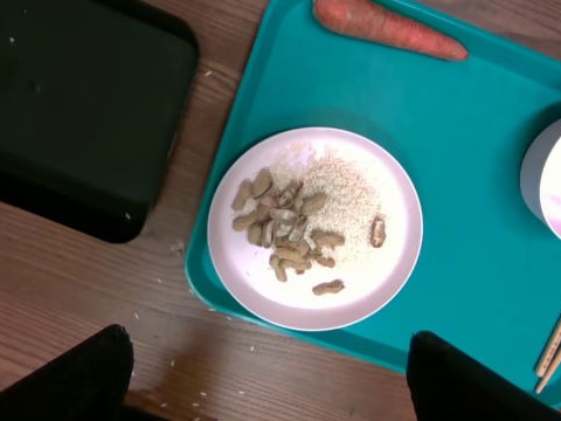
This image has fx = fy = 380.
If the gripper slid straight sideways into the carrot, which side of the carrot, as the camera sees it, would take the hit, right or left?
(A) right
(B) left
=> B
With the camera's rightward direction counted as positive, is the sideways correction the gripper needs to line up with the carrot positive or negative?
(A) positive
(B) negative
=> A
